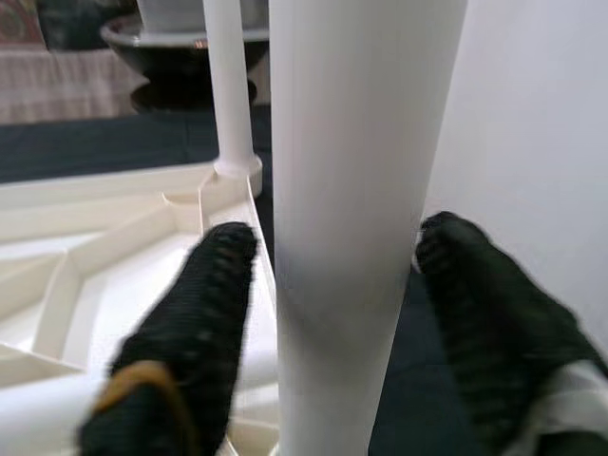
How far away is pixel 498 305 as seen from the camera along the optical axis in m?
0.065

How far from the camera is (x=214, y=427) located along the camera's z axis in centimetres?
6.5

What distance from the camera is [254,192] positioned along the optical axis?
413mm

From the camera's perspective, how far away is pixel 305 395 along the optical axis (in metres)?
0.103

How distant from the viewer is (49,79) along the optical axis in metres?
0.933

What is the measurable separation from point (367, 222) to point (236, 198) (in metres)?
0.334

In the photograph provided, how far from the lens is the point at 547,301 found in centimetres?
6.4

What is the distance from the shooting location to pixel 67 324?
11.31 inches

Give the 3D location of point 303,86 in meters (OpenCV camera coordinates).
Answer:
(0.000, -0.024, 0.067)

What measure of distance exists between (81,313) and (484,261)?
12.33 inches

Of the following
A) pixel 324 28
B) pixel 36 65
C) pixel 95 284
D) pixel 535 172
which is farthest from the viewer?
pixel 36 65

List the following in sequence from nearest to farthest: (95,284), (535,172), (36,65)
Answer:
(535,172), (95,284), (36,65)

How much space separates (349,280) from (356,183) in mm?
22

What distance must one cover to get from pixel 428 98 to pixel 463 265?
33 mm

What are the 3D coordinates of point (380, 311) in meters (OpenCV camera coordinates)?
(0.017, 0.020, 0.088)

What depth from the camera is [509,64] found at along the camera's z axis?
22.1cm

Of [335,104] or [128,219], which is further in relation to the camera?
[128,219]

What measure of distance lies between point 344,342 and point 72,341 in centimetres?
26.4

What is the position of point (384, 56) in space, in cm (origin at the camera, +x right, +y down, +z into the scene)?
(1.2, -2.6, 6.1)

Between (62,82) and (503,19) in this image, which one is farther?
(62,82)

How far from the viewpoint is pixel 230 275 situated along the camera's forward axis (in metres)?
0.075

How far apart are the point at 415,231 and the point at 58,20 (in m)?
1.104
